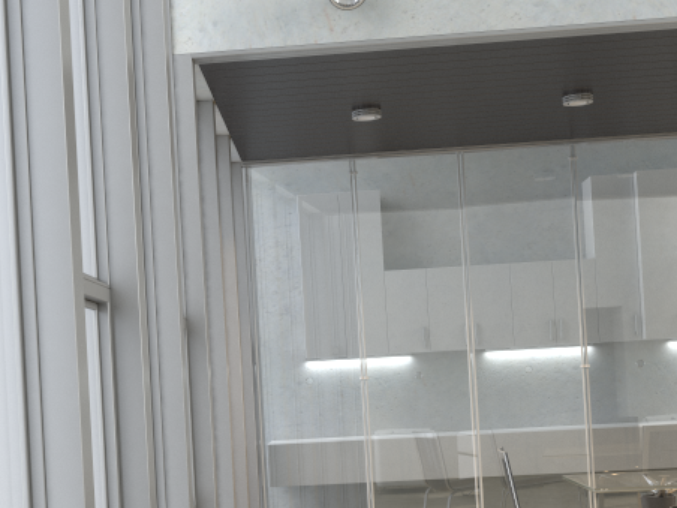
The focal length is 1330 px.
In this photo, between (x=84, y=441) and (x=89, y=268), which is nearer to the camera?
(x=84, y=441)

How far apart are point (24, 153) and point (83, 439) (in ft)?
1.98

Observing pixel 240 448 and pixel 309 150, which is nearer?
pixel 240 448

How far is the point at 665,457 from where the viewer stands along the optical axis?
8.13 meters

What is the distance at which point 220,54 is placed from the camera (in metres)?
5.55

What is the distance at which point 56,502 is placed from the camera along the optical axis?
8.76ft

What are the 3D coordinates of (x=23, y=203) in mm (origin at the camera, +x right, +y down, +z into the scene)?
(-651, -106, 2722)

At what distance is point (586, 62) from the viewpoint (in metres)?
6.22

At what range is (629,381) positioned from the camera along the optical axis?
8.16m

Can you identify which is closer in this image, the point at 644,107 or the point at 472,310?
the point at 644,107

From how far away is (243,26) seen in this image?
18.3ft

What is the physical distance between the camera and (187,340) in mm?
5441

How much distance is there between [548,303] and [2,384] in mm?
5998

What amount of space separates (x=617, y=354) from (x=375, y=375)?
146 centimetres

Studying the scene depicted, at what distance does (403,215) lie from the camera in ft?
27.1

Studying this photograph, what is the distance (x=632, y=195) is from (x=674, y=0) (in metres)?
2.82

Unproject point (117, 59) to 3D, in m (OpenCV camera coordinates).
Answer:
(-0.61, -0.54, 3.69)

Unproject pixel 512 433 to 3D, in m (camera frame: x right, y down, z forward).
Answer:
(1.06, 1.10, 8.15)

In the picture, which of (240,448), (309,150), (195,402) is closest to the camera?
(195,402)

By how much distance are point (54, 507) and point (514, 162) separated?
235 inches

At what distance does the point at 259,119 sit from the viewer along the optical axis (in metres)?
6.98

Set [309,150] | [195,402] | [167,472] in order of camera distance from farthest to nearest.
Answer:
[309,150], [195,402], [167,472]

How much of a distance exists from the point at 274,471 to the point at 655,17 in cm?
382
